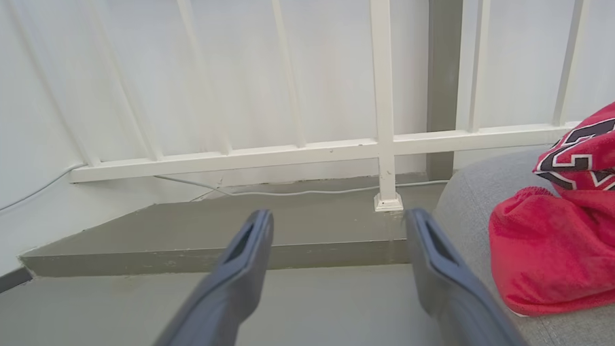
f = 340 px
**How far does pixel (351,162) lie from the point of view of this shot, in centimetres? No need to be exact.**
105 cm.

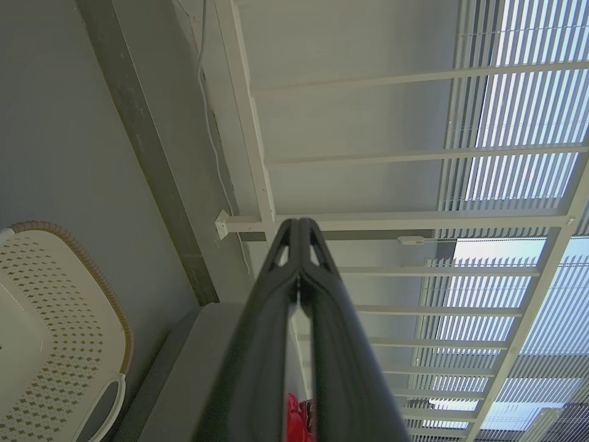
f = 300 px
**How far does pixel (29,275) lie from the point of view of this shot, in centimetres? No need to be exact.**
40 cm.

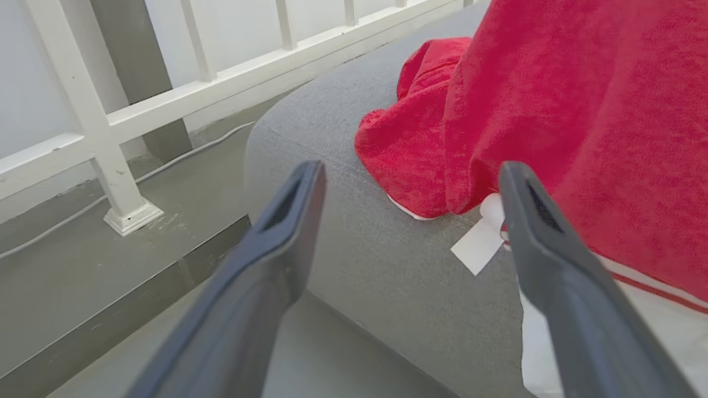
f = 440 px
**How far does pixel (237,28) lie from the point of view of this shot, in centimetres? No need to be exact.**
106 cm.

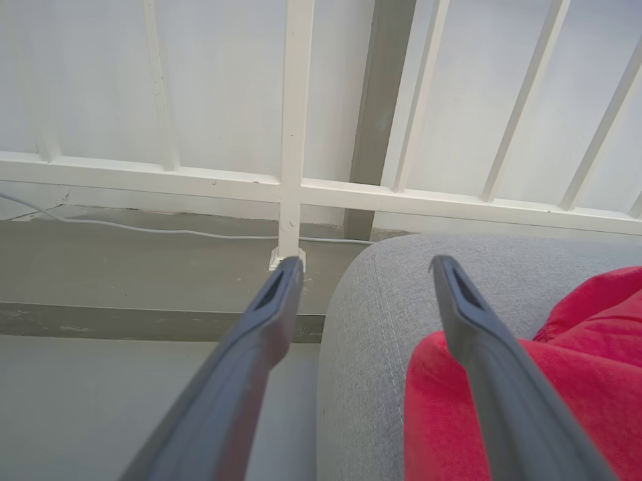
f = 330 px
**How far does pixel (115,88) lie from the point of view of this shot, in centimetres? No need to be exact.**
74 cm.

